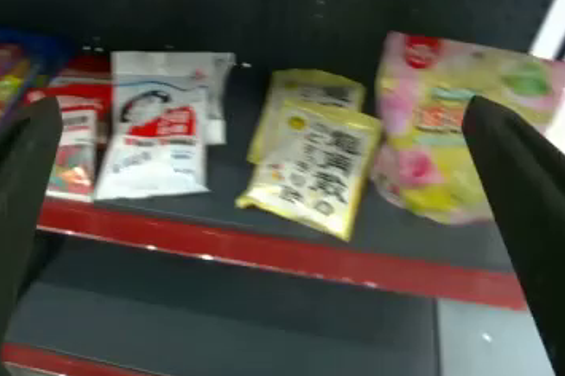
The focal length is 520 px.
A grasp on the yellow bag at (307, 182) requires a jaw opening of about 12 cm.
